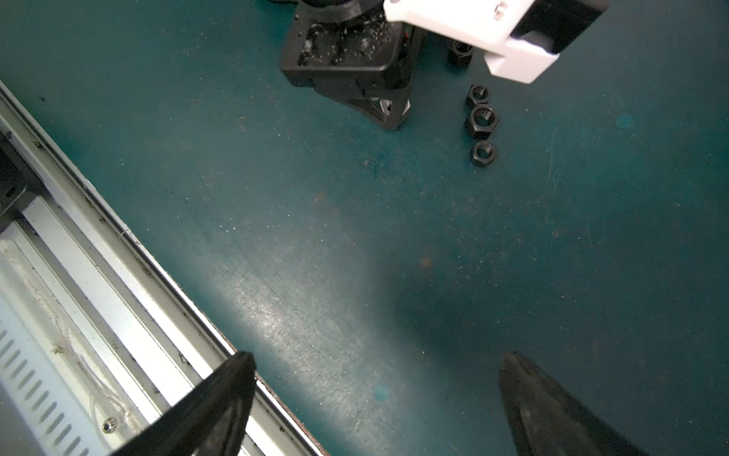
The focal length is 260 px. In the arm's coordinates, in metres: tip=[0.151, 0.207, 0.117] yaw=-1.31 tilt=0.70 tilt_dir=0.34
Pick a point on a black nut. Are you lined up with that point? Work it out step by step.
Black nut: at (482, 121)
Spot straight below the gripper: (381, 326)
Error right in the image: about 0.089 m
Error up in the image: about 0.162 m
Image right, in the arm's axes = (cos(yaw), sin(yaw)) = (cos(-1.31), sin(-1.31)) = (0.258, -0.966)
Image up, in the arm's axes = (-sin(yaw), cos(yaw)) = (0.966, 0.258)
Move = error right * image right + error up * image up = 0.089 * (0.258, -0.966) + 0.162 * (0.966, 0.258) = (0.179, -0.044) m
Goal = tip + move = (0.151, 0.207) + (0.179, -0.044) = (0.330, 0.163) m
Distance to move = sqrt(0.179^2 + (-0.044)^2) = 0.184 m
Lined up (within 0.02 m)? 0.184 >= 0.02, so no
